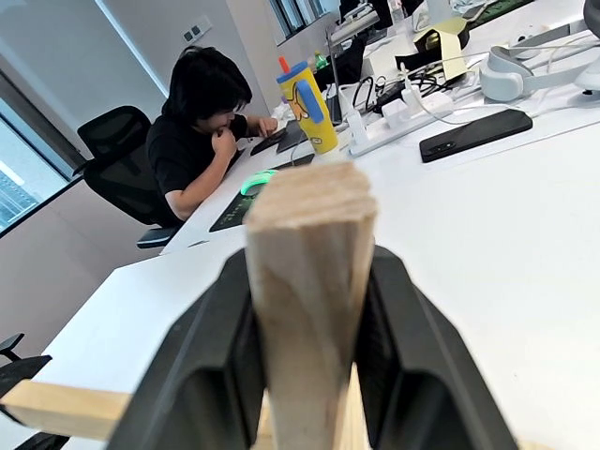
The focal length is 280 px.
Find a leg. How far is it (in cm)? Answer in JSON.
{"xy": [309, 273], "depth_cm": 6.0}
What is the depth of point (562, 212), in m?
0.296
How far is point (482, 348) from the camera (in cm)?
23.8
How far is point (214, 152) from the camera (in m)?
1.027
